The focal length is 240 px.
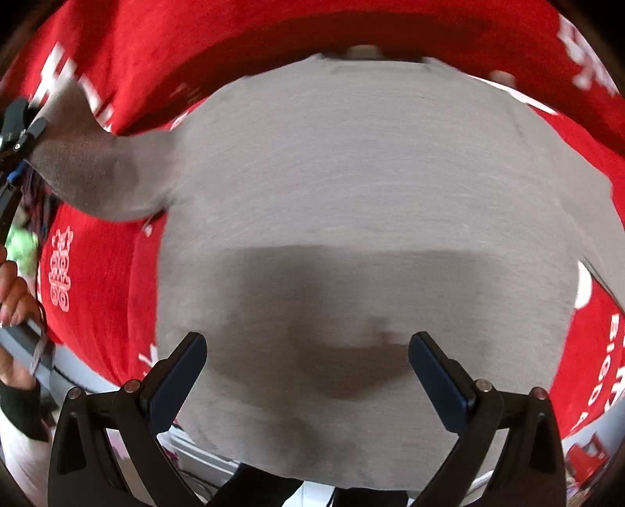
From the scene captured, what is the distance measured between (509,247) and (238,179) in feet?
0.83

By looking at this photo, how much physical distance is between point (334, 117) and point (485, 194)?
0.506ft

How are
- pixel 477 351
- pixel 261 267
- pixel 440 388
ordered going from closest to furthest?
1. pixel 440 388
2. pixel 477 351
3. pixel 261 267

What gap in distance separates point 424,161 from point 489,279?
0.11 metres

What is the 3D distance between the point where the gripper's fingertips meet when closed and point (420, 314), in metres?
0.09

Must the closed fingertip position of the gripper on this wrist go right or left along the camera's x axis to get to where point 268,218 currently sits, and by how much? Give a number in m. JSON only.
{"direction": "left", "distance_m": 0.036}

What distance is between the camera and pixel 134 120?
28.7 cm

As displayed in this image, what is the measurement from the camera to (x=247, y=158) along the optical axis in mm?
224

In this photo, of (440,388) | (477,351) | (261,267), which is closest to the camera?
(440,388)

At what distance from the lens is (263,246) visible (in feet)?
0.67

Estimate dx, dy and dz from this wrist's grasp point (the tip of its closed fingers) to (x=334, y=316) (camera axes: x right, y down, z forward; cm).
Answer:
(1.9, 0.3, 4.9)

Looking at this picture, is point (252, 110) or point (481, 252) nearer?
point (481, 252)

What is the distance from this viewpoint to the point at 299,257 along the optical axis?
7.58 inches

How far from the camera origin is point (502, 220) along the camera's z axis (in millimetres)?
148

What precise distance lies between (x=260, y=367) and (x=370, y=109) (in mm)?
256

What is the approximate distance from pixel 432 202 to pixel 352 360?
0.449 feet

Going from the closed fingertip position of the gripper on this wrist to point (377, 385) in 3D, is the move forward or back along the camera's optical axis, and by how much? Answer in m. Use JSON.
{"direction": "forward", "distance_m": 0.032}

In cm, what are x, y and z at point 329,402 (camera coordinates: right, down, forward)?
(1.7, 11.1, 17.0)

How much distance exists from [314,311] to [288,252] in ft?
0.17

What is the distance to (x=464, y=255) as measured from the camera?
156 millimetres

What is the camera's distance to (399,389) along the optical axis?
6.12 inches

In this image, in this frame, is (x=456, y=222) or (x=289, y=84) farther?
(x=289, y=84)

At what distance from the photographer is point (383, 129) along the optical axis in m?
0.19

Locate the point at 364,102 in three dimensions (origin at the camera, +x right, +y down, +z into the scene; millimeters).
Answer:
(55, -158, 195)

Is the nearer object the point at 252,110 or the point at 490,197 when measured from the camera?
the point at 490,197

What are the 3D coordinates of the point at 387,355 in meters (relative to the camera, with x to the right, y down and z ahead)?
(0.059, 0.068, 0.163)

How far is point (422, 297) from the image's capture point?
0.528 ft
